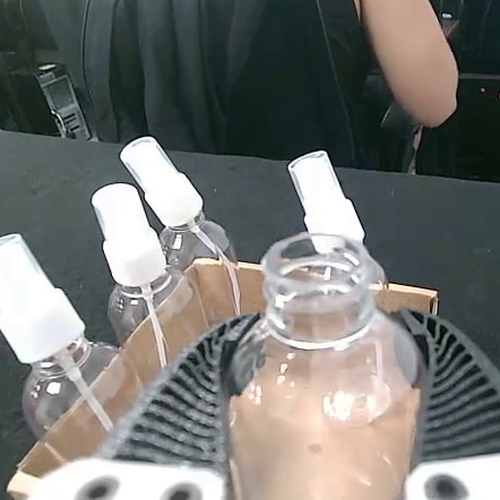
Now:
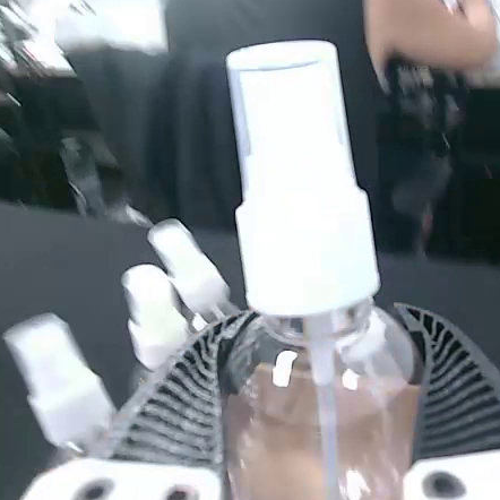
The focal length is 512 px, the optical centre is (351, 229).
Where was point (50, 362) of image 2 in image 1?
[13, 283]
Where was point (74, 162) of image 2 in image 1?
[49, 83]
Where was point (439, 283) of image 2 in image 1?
[430, 200]
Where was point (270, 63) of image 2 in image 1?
moved
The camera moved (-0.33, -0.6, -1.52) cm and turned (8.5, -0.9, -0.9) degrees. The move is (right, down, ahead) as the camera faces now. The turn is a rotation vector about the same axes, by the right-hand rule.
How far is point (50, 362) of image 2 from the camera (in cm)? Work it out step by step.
In image 1: (13, 283)
Lens distortion: small
With the camera's turn undone = (13, 283) rotated by (-8.5, 0.9, 0.9) degrees = (14, 355)
Shift in x = 14 - 50 = -36 px
Pixels from centre = 14 - 351 = -337 px
Depth = (focal length * move right - pixels from centre * move ahead) / shift = (512 * (-0.33) - (-337) * (-1.52)) / (-36) = (-168.96 - 512.24) / (-36) = -681.2 / (-36) = 18.9 cm
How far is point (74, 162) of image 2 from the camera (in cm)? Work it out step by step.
In image 1: (49, 83)
Lens distortion: small
With the camera's turn undone = (49, 83) rotated by (-8.5, 0.9, 0.9) degrees = (70, 159)
Shift in x = 70 - 74 = -4 px, too small to triangulate
Estimated depth ~ 165.8 cm
